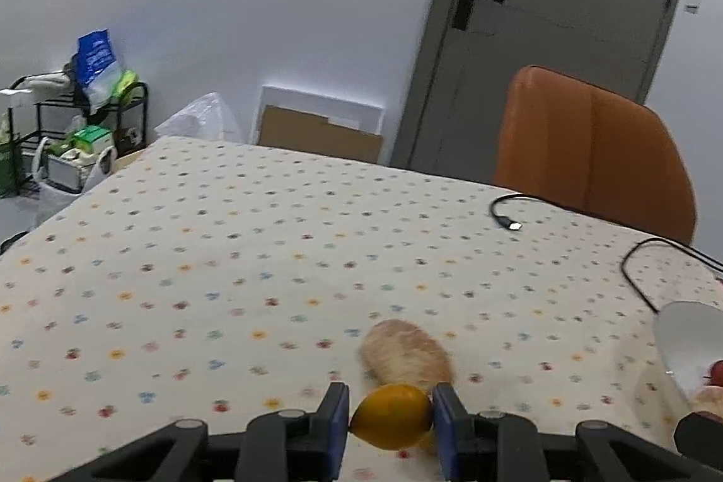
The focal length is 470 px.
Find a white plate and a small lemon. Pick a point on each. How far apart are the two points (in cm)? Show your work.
White plate: pixel (694, 335), depth ≈ 32.1 cm
Small lemon: pixel (393, 418), depth ≈ 13.0 cm
Difference in the image plane ≈ 24.2 cm
Depth difference = 32.1 − 13.0 = 19.1 cm
Distance = √(difference in the image plane² + depth difference²) = √(24.2² + 19.1²) = 30.8 cm
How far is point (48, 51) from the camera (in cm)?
137.2
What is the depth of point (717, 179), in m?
1.10
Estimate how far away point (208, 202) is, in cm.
36.1
